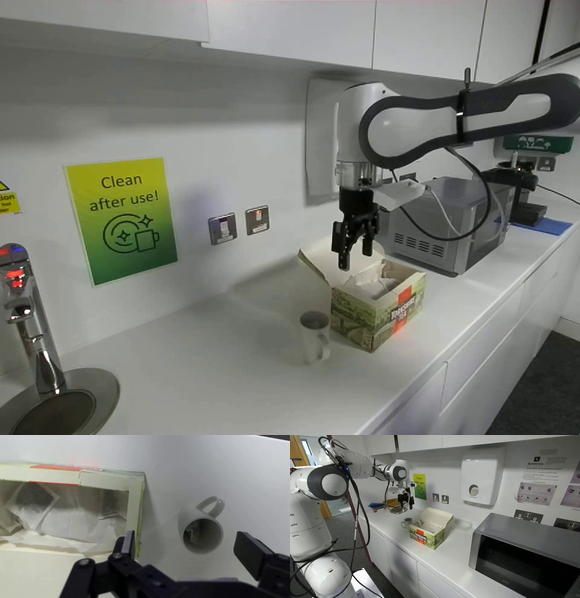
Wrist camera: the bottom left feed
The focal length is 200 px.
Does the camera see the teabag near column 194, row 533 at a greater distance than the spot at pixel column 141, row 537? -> nope
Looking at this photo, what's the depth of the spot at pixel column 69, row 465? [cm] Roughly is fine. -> 39 centimeters
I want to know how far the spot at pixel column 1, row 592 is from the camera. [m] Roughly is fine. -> 0.33 meters
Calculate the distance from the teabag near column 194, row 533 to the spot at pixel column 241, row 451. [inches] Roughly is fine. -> 7 inches
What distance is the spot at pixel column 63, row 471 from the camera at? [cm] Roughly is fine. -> 27 centimeters
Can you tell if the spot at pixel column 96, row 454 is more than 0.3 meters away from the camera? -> yep
